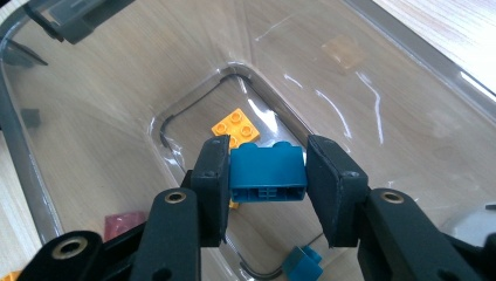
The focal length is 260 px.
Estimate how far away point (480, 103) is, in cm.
21.2
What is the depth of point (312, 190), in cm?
9.2
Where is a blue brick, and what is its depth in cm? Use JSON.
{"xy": [267, 173], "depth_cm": 9.9}
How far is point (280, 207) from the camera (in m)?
0.21
